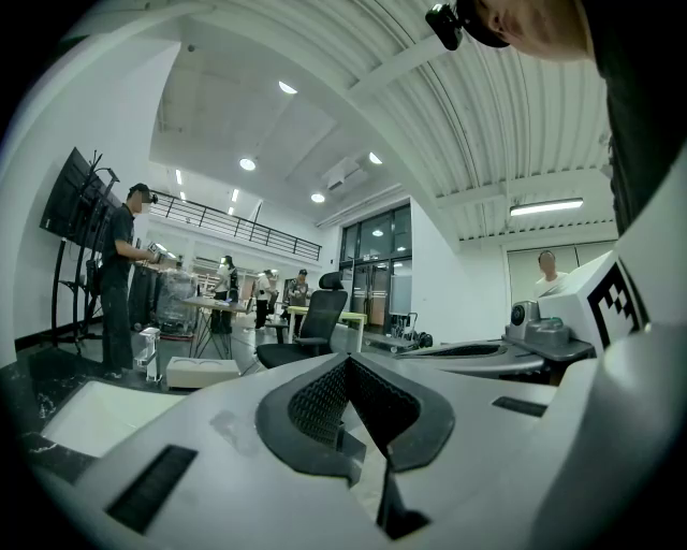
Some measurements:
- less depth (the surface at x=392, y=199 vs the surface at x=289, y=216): the surface at x=392, y=199
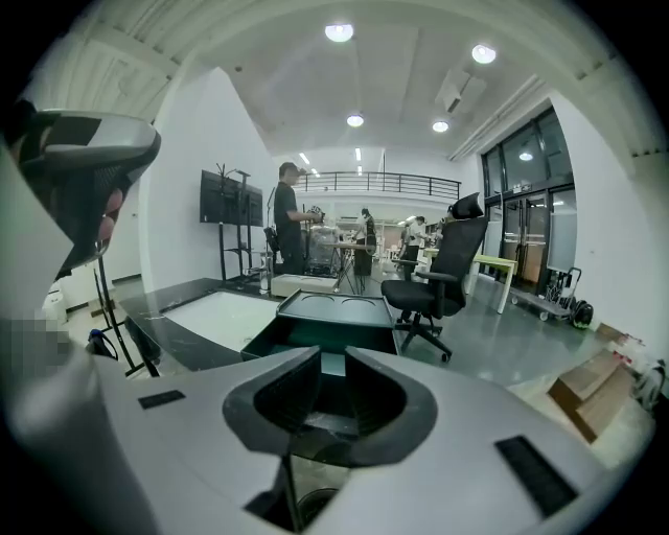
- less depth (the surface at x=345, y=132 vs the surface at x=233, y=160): the surface at x=233, y=160
